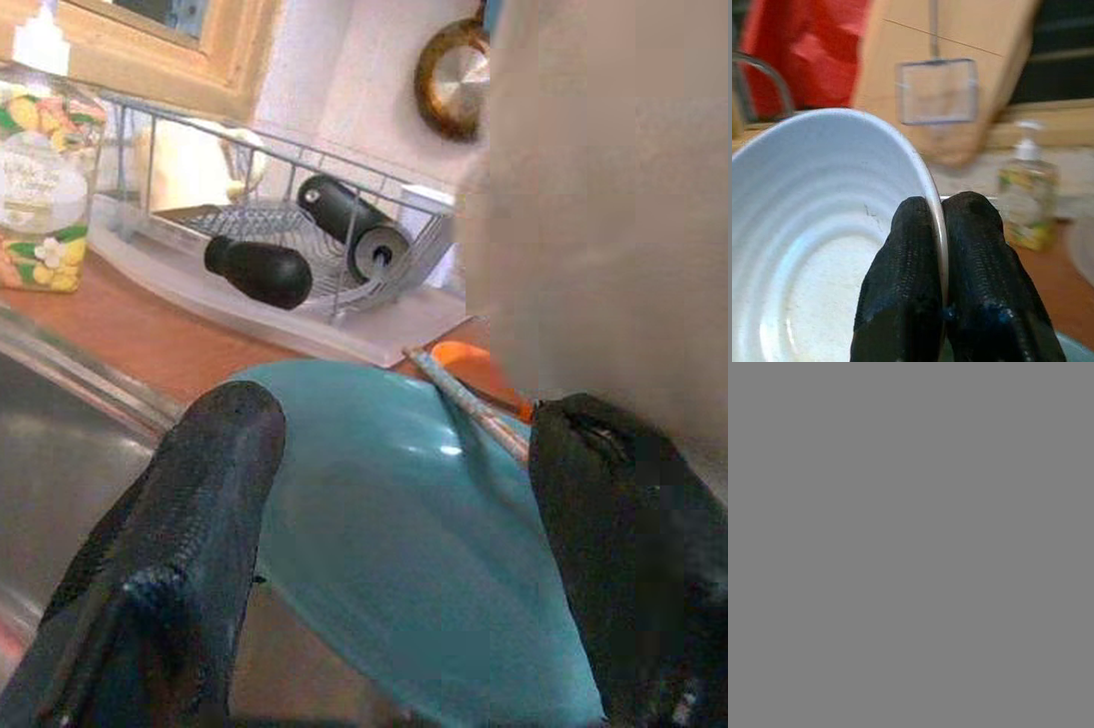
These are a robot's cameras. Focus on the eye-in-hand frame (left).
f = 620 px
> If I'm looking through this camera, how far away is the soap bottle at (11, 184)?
Approximately 353 mm.
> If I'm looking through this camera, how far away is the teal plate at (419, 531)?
Approximately 189 mm.
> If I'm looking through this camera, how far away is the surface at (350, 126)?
Approximately 876 mm.
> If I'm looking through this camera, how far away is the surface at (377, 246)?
Approximately 588 mm.
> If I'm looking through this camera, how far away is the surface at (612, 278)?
Approximately 84 mm.
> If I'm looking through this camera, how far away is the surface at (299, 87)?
Approximately 815 mm.
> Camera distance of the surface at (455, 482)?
Approximately 212 mm.
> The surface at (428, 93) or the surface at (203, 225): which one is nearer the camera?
The surface at (203, 225).
